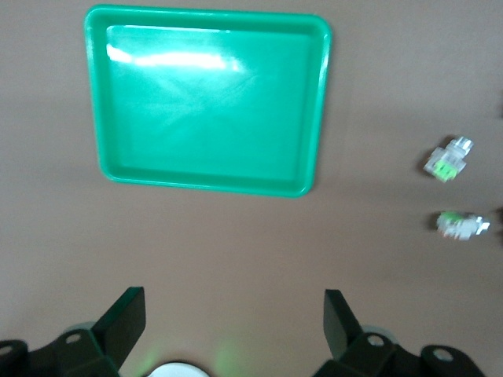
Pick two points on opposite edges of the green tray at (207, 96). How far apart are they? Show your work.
Physical span ≈ 33.8 cm
Edges: (92, 96), (322, 106)
Apparent span = √((322 - 92)² + (106 - 96)²) = 230 px
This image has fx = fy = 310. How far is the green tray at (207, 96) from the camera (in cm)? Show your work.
Distance = focal length × physical span / apparent span = 310 × 33.8 / 230 = 45.6 cm
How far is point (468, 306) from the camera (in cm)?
54.7
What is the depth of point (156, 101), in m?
0.465
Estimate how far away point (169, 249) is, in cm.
55.4
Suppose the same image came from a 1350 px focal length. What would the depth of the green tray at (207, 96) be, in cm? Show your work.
Distance = focal length × physical span / apparent span = 1350 × 33.8 / 230 = 198.4 cm
